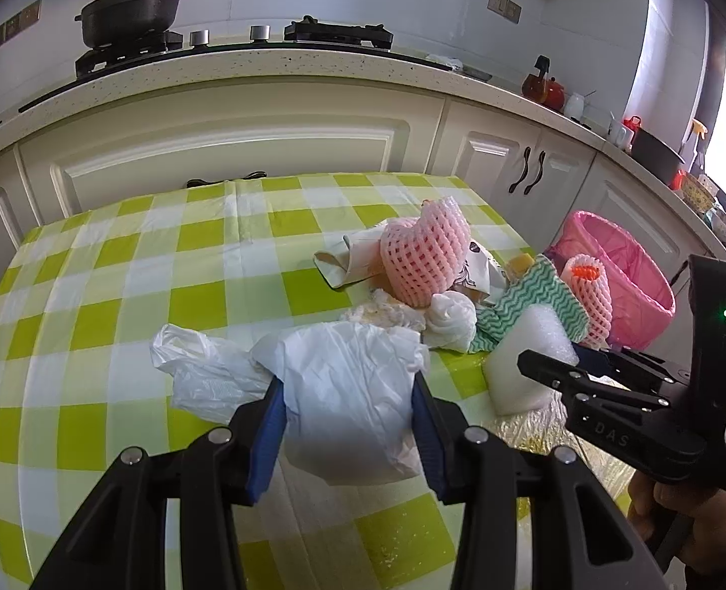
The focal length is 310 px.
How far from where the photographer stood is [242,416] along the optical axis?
0.279 ft

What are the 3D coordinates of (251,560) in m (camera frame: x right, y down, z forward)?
(-0.066, 0.164, 0.129)

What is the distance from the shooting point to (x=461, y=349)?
255 mm

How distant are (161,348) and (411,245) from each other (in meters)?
0.19

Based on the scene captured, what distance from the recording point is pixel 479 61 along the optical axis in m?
0.90

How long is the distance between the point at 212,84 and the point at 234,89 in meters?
0.03

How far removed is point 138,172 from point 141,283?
23.5 centimetres

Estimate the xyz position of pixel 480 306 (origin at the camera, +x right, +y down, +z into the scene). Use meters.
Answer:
(0.123, 0.012, 0.307)

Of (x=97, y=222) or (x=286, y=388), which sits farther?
(x=97, y=222)

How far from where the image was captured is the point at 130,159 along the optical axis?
0.34 meters

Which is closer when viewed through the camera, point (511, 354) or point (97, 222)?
point (511, 354)

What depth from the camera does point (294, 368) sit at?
0.379ft

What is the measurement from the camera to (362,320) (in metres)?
0.24

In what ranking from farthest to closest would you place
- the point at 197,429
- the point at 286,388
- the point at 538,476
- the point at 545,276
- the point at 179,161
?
the point at 179,161 → the point at 545,276 → the point at 197,429 → the point at 286,388 → the point at 538,476

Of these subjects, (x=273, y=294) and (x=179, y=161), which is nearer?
(x=273, y=294)

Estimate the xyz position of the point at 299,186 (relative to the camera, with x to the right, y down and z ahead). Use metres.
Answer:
(-0.092, -0.159, 0.430)

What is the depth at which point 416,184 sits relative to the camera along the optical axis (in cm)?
50.0

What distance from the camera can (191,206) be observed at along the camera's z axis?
36.3 centimetres

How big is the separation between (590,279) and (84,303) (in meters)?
0.54

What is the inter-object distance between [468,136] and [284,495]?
0.63 m

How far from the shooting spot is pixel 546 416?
23.4cm

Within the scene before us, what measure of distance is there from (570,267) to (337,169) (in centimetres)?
39.2

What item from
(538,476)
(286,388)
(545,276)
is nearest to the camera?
(538,476)
